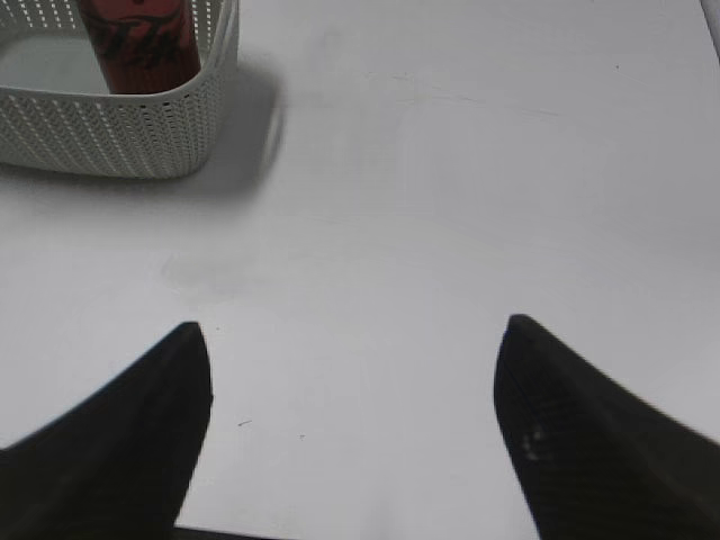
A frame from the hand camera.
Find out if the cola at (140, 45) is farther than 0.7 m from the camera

no

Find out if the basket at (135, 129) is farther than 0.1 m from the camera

yes

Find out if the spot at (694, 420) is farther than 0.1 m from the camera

yes

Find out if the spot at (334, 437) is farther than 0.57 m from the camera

no

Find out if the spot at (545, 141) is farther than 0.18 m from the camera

yes

